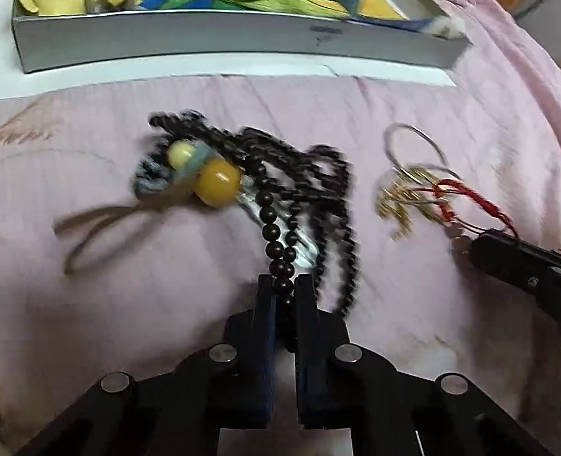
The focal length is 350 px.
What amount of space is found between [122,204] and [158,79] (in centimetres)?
7.8

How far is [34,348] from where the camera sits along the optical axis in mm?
89

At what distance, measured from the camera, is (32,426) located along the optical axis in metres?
0.076

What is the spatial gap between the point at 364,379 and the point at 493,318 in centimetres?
12.5

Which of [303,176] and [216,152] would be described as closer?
[216,152]

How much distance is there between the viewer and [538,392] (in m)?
0.133

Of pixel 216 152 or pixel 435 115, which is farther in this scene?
pixel 435 115

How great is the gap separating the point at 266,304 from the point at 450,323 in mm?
98

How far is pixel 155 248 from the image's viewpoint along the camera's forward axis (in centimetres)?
12.3

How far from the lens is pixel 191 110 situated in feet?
0.521

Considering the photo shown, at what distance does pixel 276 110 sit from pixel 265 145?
38mm

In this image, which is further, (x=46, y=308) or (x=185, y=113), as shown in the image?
(x=185, y=113)

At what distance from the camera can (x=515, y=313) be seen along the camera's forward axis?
0.514 feet

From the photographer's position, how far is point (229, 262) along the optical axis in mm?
130

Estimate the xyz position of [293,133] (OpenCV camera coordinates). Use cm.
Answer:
(0.7, -4.8, 17.1)

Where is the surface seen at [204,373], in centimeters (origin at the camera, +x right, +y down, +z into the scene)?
(-1.7, 3.4, 7.4)

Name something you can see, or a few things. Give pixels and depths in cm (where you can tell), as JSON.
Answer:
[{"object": "shallow grey box", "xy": [222, 37], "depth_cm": 17.0}, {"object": "gold chain", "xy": [403, 200]}, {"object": "dark bead necklace", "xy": [313, 189]}]

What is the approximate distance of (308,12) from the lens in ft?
0.772
